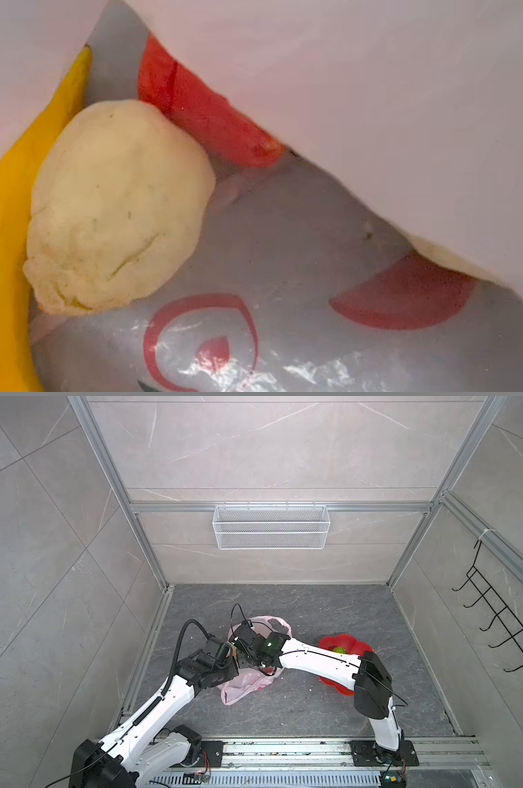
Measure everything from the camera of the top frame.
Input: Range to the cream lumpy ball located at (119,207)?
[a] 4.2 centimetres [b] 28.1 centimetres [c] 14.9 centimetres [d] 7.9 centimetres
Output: c
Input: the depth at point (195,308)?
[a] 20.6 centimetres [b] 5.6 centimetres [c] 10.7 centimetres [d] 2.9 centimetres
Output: a
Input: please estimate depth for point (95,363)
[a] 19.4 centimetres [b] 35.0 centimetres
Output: a
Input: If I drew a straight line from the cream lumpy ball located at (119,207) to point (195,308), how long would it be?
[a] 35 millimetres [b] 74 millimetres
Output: b
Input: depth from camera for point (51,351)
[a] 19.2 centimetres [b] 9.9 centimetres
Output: a
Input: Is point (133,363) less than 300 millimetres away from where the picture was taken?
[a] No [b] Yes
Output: b
